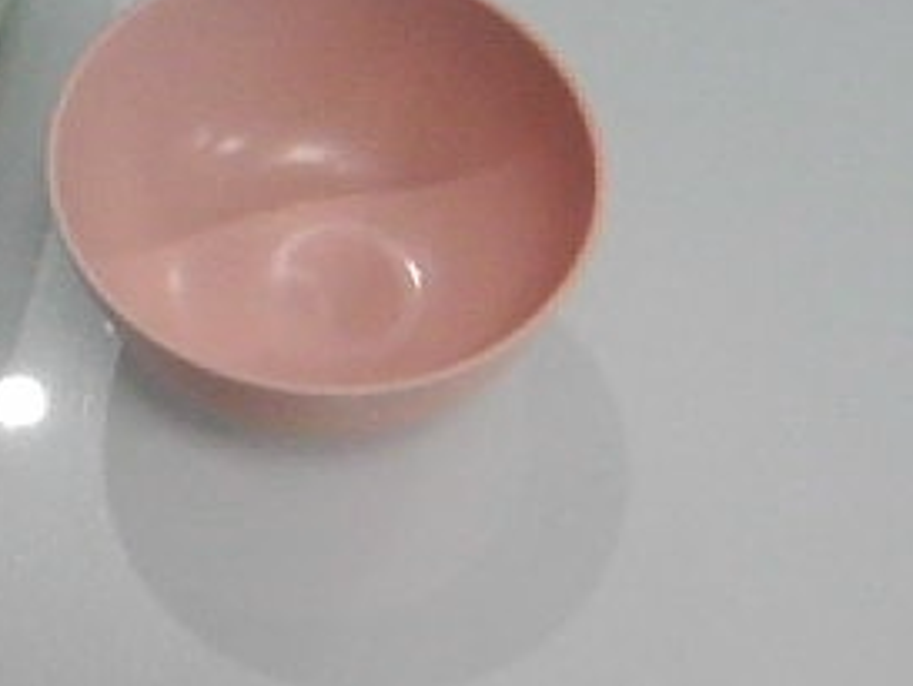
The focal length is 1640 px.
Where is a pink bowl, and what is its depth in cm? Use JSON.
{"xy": [326, 182], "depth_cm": 45.3}
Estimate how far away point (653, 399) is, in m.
0.441
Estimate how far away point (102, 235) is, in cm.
40.3
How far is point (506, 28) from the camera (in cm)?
42.8
